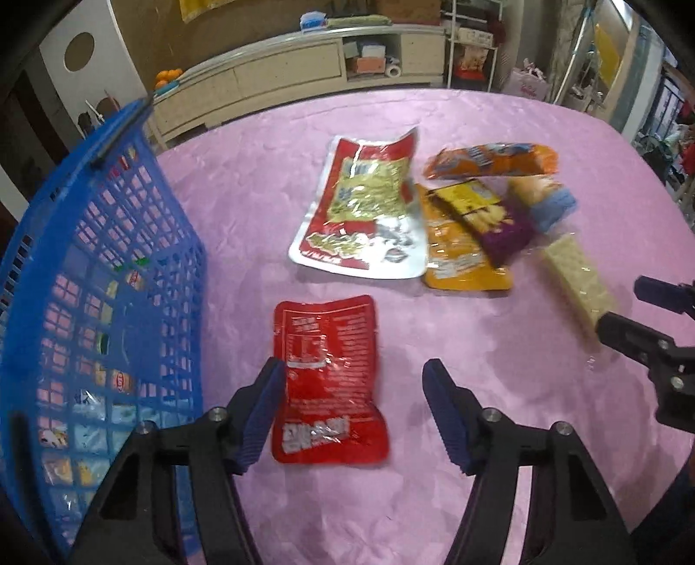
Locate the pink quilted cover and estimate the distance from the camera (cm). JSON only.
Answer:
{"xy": [435, 500], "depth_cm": 9.0}

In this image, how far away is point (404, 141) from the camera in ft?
0.576

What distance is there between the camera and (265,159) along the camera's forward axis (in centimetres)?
21.4

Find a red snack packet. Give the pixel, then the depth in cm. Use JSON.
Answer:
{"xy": [328, 378], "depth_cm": 11.7}

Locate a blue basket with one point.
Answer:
[87,269]

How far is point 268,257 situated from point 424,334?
0.338 feet

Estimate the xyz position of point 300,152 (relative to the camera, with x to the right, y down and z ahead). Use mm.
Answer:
(-45, -123, 212)

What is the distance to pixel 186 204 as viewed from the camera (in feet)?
0.653

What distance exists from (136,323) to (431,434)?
14.4cm

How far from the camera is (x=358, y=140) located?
0.198 metres

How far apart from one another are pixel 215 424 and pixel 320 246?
113 mm

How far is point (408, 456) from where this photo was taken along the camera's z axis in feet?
0.337

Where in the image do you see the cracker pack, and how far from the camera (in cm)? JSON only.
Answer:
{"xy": [576, 277], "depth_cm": 11.8}

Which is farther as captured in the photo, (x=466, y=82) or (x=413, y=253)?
(x=466, y=82)

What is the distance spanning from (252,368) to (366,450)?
0.232 feet

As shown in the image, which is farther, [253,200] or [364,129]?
[364,129]

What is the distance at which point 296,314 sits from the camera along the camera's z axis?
0.433ft

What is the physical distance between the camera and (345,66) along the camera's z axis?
1.009 meters

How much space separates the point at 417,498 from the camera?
0.302 ft

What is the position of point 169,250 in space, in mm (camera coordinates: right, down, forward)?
(-110, -25, 132)

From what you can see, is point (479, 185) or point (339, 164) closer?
point (479, 185)
